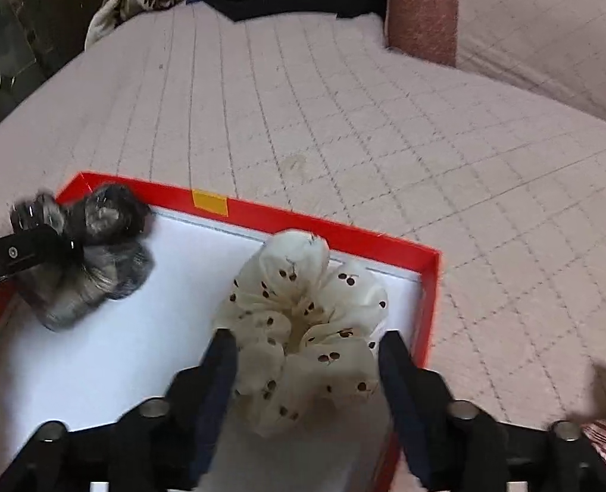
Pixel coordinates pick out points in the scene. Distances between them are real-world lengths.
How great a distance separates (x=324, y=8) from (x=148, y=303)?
0.449 meters

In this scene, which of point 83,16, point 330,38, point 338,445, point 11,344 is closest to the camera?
point 338,445

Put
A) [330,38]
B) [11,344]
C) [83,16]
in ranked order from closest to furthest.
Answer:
[11,344] → [330,38] → [83,16]

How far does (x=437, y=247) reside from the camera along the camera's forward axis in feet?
0.687

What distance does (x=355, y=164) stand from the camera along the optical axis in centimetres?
26.0

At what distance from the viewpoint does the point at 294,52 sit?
37.6 centimetres

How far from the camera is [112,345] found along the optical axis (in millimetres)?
180

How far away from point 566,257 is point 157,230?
0.271 meters

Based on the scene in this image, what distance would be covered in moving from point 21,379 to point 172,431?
18.2 cm

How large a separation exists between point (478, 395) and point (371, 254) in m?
0.093

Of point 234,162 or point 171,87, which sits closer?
point 234,162

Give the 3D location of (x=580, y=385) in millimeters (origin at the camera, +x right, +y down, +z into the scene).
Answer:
(151, 76, 145)

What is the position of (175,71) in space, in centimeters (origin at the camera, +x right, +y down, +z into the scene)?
(-15.3, -20.9, 38.3)

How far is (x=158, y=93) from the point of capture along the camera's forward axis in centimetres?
36.0

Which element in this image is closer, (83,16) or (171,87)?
(171,87)

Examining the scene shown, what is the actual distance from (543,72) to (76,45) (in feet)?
3.543

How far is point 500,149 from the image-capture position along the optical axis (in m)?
0.259

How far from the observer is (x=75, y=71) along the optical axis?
0.472 m

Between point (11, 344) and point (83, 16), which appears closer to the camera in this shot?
point (11, 344)

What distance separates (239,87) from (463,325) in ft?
0.989

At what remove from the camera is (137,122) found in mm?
328

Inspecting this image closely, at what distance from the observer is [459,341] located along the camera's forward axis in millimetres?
173

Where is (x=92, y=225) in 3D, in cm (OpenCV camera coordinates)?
(-11.5, -1.1, 17.6)
